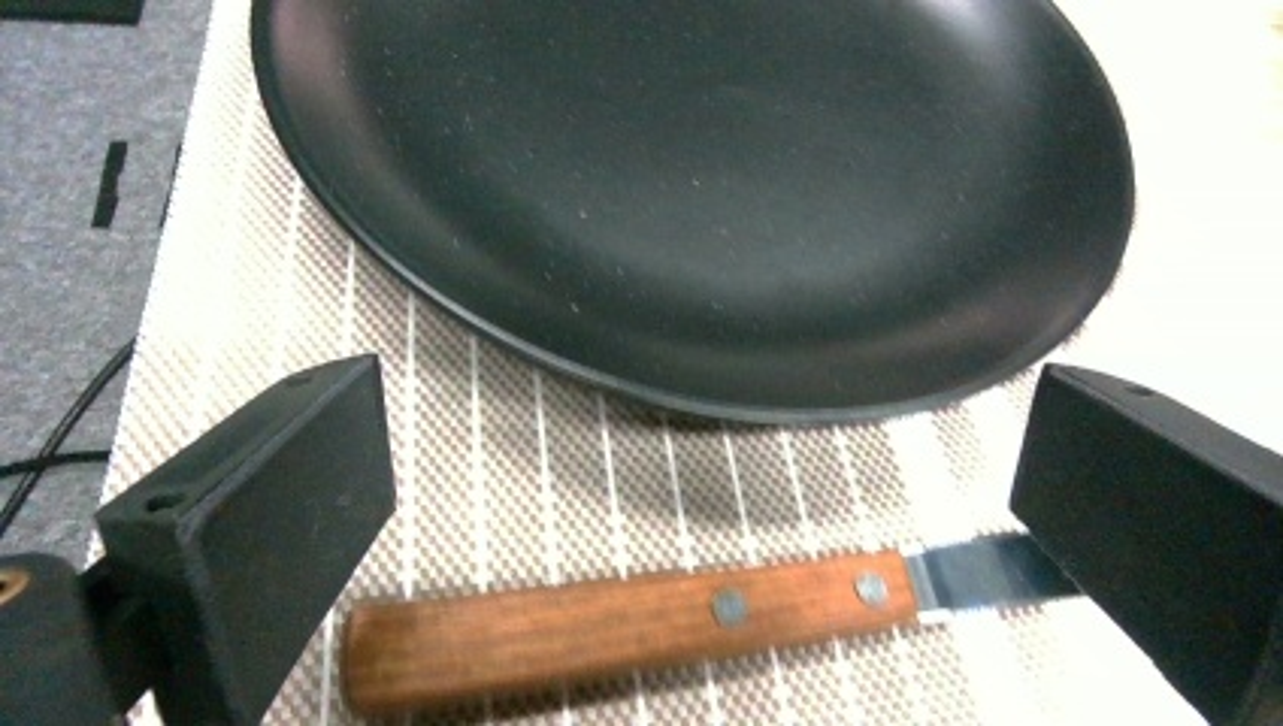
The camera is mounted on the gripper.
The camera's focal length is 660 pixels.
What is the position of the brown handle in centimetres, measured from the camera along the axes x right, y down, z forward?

(-3.2, 4.5, 10.1)

